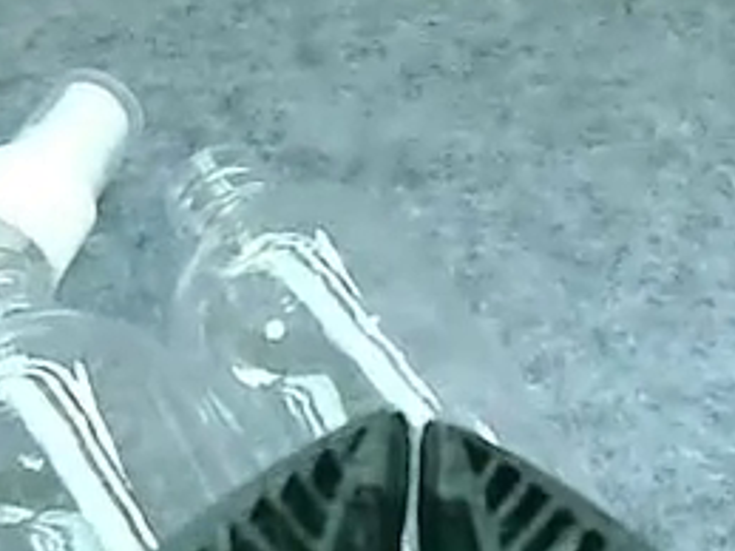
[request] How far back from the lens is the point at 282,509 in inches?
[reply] 4
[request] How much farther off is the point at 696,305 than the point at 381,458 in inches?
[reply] 5
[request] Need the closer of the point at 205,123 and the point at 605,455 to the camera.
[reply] point at 605,455
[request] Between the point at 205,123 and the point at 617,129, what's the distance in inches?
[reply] 3
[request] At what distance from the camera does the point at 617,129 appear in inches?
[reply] 11
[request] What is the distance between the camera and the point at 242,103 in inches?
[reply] 10
